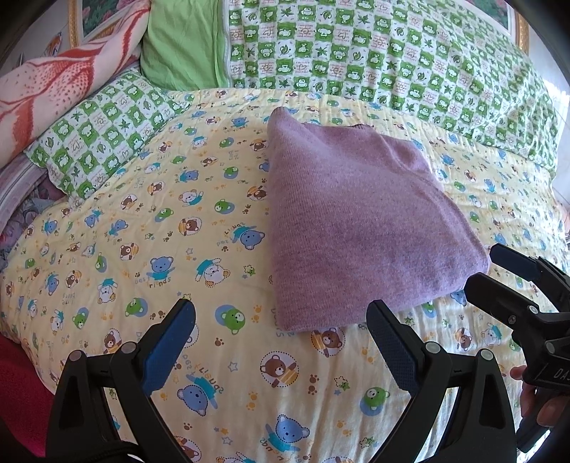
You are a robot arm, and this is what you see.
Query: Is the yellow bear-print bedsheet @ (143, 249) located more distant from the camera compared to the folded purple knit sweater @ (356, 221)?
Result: Yes.
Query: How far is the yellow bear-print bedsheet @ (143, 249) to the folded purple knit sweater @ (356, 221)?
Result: About 25.8 centimetres.
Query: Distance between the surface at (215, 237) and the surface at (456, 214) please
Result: About 30.0 centimetres.
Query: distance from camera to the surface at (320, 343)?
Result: About 18.4 centimetres.
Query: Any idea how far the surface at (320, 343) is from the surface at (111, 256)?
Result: About 28.6 centimetres.
